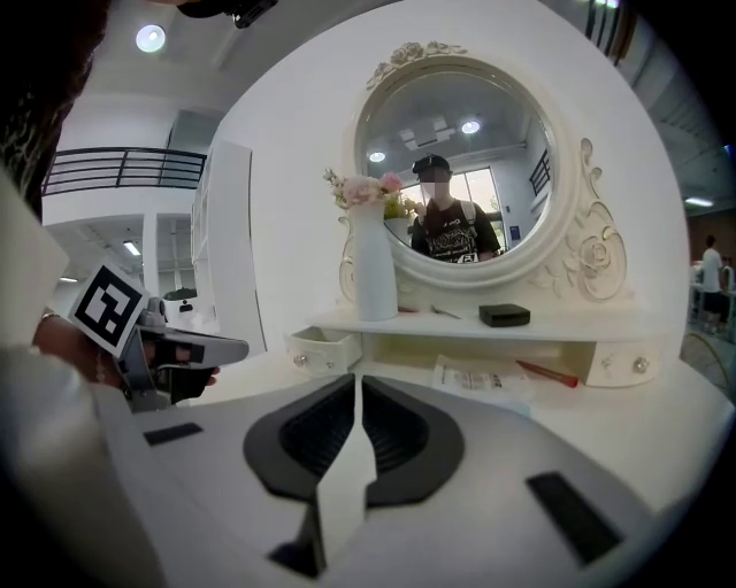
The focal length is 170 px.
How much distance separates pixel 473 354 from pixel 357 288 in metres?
0.269

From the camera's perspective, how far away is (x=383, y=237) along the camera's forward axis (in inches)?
13.24

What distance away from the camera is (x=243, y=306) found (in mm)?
846

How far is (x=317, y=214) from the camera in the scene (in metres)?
0.530

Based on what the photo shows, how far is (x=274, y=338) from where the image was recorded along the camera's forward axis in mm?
850

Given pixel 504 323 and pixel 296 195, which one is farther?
pixel 296 195

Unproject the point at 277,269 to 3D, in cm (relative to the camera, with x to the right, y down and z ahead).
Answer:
(-38.4, -10.7, 73.1)

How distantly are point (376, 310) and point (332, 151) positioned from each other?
507 mm

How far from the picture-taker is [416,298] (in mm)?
375

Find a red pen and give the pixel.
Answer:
[554, 373]

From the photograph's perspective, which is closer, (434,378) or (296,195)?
(434,378)

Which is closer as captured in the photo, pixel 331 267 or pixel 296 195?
pixel 331 267

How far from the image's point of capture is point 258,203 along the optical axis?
80.0 centimetres

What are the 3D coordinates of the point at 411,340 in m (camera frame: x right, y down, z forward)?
(0.110, 0.109, 0.384)

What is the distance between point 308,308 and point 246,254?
591 millimetres

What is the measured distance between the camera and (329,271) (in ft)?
1.738

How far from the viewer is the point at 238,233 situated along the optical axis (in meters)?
0.823

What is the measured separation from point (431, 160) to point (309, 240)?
1.443 ft
